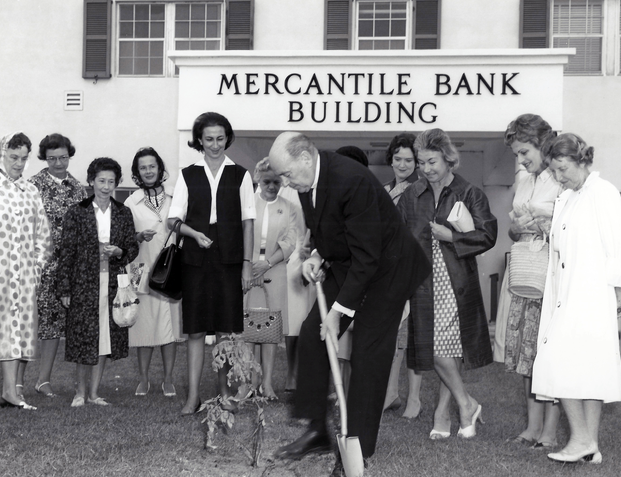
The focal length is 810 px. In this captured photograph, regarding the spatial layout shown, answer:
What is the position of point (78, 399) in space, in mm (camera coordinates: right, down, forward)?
(-1422, 986, 4944)

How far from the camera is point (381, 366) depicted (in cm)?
330

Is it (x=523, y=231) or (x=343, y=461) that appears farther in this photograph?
(x=523, y=231)

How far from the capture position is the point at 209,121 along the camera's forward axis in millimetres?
4652

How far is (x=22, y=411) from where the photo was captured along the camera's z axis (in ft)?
14.9

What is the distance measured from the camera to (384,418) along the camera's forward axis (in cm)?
464

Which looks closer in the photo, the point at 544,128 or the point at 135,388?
the point at 544,128

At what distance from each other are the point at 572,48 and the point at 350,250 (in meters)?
6.37

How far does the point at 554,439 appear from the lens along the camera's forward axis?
3915 millimetres

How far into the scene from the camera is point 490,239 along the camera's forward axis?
401 centimetres

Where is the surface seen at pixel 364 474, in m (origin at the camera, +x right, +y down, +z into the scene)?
(0.22, 0.94, 3.23)

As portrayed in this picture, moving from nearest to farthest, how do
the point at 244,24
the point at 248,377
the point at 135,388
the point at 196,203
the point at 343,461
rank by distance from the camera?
the point at 343,461 < the point at 248,377 < the point at 196,203 < the point at 135,388 < the point at 244,24

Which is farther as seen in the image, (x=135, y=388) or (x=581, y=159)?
(x=135, y=388)

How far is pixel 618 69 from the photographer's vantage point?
1015 cm

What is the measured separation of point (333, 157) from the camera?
3233 millimetres

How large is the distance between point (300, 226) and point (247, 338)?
3.13 ft

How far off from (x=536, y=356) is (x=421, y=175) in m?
1.27

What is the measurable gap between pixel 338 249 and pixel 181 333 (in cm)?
317

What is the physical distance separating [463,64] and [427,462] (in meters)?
6.18

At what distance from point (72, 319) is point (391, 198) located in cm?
243

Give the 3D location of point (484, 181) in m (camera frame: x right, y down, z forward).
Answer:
(2.23, -0.73, 10.45)

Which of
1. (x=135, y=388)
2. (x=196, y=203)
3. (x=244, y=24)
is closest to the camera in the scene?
(x=196, y=203)

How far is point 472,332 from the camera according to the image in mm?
4103
